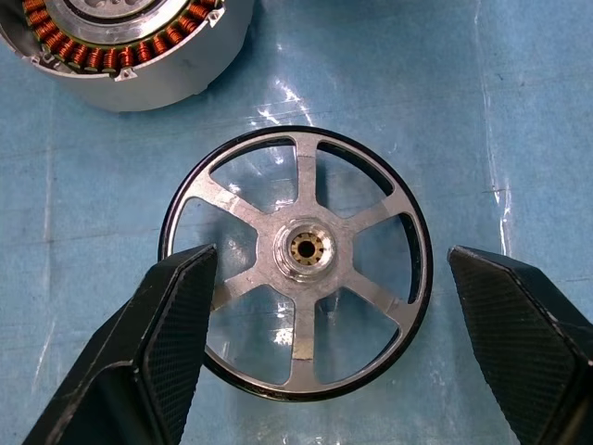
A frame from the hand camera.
* **estimated 3D distance, the spot at [427, 196] to the spot at [494, 104] (inches):** 2
* **estimated 3D distance, the spot at [76, 31] to the spot at [505, 300] (inches):** 6
* **estimated 3D distance, the spot at [489, 142] to the spot at [424, 252] (inches):** 2
* **the spot at [505, 300] camera range (inches):** 3
* **the spot at [427, 196] depth estimate (inches):** 5
* **nearer item, the spot at [424, 252] vs the spot at [489, 142]:** spot at [424, 252]
